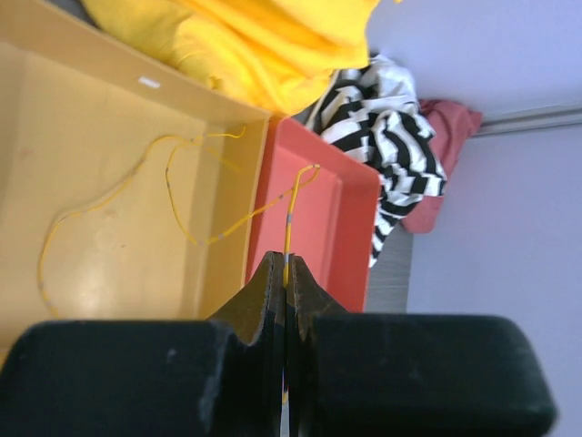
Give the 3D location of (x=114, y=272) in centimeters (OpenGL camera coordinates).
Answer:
(-13.4, -3.9, -26.7)

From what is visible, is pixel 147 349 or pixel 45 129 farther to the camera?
pixel 45 129

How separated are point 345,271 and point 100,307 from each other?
27.5 cm

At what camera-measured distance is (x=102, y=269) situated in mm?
261

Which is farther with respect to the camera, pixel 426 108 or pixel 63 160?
pixel 426 108

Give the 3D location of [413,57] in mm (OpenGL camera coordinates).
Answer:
(167, 224, -489)

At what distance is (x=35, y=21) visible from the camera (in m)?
0.191

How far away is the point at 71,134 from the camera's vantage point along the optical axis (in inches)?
9.59

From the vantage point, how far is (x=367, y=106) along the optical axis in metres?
0.452

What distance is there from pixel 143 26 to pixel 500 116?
0.596 metres

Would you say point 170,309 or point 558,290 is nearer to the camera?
point 170,309

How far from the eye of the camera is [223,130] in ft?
1.091

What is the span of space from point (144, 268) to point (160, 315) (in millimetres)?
43

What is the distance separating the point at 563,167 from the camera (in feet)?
1.830

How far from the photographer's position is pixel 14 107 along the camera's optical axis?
22.0 cm

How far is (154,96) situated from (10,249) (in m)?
0.144

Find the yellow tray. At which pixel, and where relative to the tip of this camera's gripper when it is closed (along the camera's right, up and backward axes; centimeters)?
[109,118], offset (-13.1, 9.3, -11.2)

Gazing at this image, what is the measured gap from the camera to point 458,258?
2.102 ft
